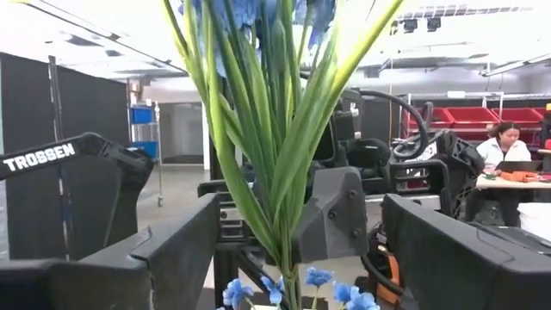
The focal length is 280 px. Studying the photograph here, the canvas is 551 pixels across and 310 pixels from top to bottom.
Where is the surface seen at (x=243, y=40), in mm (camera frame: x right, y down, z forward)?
(-13, -43, 103)

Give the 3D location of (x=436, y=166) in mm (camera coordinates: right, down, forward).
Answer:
(110, 7, 192)

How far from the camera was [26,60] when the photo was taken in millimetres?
1707

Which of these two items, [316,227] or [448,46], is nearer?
[316,227]

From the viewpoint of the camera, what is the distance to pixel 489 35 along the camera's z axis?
12.886 ft

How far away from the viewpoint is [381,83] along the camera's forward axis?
4431 millimetres

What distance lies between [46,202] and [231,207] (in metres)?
2.226

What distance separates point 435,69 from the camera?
4.266m

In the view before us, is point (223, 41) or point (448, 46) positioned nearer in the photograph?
point (223, 41)

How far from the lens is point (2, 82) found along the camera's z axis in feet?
5.192

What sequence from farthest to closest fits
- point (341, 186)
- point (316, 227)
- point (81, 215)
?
point (81, 215)
point (341, 186)
point (316, 227)

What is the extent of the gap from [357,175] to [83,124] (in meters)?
2.517

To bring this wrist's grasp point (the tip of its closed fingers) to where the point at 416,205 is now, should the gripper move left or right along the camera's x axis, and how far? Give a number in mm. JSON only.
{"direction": "right", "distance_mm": 37}

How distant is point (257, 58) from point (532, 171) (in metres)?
3.634

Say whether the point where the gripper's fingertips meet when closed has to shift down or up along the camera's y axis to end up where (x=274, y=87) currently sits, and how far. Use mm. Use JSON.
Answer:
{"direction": "up", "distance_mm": 45}

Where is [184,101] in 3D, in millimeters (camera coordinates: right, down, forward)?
(-1513, -906, 4549)

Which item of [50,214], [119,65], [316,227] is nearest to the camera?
[316,227]

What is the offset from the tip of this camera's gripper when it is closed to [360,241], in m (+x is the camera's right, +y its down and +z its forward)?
(0.040, 0.033, 0.061)

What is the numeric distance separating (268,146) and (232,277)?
435mm

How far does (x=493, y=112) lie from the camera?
3.820 metres

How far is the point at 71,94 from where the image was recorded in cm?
201.4

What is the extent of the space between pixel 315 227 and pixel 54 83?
7.851 feet

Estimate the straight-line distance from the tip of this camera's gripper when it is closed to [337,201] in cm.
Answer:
6.6

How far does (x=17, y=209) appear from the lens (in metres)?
1.667

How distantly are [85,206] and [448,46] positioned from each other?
497.2 centimetres

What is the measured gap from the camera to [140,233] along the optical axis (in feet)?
0.230

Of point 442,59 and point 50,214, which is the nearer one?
point 50,214
